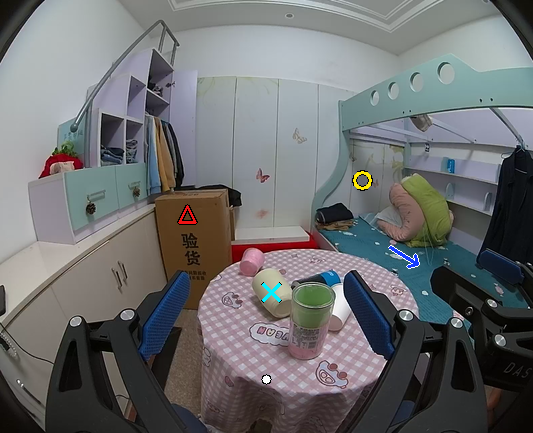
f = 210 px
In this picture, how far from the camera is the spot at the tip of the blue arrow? 1.057 m.
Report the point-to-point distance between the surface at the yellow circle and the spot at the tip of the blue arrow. 1.109 m.
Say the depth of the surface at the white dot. 0.252 m.
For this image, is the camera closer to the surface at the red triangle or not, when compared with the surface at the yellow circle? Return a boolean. True
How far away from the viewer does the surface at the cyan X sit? 0.402 m.
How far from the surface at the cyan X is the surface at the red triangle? 0.888 m.
